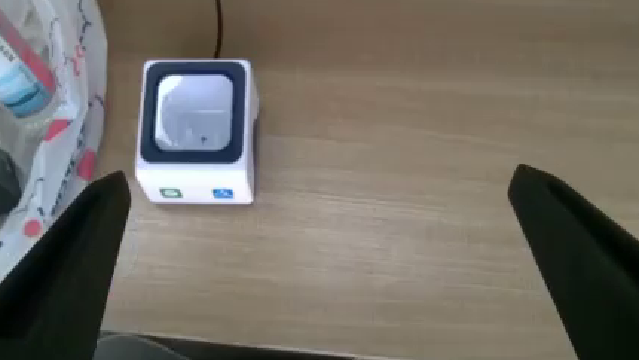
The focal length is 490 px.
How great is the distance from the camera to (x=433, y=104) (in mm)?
487

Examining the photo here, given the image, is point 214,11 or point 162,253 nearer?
point 162,253

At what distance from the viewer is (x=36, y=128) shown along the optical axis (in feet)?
1.50

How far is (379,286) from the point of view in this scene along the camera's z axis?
1.361 ft

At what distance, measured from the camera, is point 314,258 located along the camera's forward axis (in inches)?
16.62

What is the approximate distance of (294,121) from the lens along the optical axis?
47.4cm

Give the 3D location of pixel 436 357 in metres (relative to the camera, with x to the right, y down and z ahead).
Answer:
(0.094, 0.144, 0.394)

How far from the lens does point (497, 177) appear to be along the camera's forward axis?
0.46 m

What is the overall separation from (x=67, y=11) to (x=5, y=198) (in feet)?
0.56

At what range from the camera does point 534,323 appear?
0.41 meters

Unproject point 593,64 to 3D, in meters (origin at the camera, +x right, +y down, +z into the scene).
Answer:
(0.270, -0.113, 0.511)

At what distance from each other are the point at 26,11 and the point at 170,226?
0.880 feet

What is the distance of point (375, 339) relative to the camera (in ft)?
1.30

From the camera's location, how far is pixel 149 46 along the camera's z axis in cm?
50.3

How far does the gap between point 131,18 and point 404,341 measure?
16.81 inches

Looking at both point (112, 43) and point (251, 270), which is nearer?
point (251, 270)

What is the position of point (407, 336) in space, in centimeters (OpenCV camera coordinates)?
(7.2, 13.0, 39.9)

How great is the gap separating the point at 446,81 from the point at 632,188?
19.2cm

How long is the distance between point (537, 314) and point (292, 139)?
0.26 m

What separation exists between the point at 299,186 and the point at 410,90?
0.15 metres

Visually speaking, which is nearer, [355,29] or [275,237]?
[275,237]
